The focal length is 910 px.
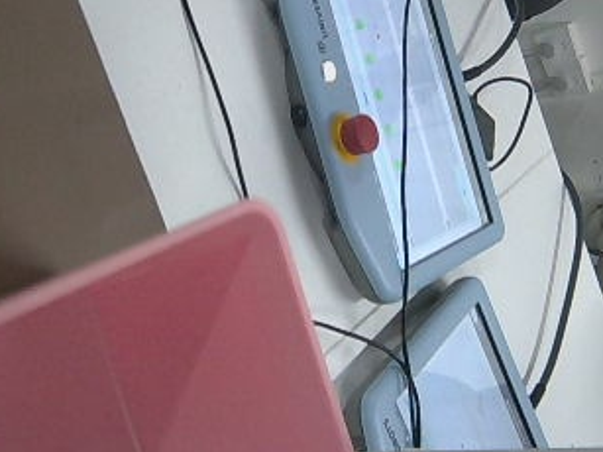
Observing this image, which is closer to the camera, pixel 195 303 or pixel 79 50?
pixel 195 303

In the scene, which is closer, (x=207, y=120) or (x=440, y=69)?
(x=207, y=120)

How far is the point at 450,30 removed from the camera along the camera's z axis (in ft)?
2.875

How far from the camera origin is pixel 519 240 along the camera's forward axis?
3.010 ft

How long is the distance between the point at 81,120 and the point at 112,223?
4.5cm

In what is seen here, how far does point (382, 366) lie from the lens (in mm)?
686

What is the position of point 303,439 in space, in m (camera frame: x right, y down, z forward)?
(0.001, 0.075, 0.326)

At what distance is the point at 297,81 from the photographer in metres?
0.652

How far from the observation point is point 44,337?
347mm

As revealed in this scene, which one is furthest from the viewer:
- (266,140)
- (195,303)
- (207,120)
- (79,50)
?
(266,140)

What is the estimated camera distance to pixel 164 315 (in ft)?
1.132

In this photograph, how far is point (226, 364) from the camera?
0.336 meters

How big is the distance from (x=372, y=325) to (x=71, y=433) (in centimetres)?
37.9

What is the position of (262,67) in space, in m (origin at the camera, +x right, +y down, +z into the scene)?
(-0.028, -0.114, 0.656)

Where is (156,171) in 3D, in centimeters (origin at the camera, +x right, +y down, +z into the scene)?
(-8.9, -3.3, 55.9)

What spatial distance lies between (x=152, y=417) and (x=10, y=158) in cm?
11.6

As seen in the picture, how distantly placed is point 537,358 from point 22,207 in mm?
654

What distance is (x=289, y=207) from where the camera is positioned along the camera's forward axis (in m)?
0.655

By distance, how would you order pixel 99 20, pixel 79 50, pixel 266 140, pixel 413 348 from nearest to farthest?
pixel 79 50, pixel 99 20, pixel 266 140, pixel 413 348

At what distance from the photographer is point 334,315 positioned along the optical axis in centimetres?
67.2

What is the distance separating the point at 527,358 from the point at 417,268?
233 millimetres

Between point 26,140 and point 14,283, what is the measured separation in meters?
0.058
